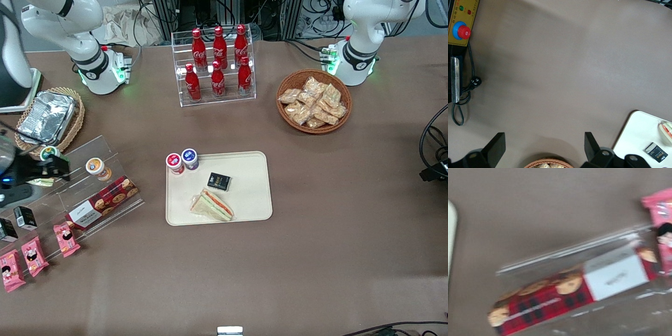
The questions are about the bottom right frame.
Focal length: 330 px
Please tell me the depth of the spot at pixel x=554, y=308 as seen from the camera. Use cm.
44.4 cm

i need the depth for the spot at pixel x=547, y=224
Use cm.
53.9 cm

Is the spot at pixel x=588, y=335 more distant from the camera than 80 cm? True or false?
false

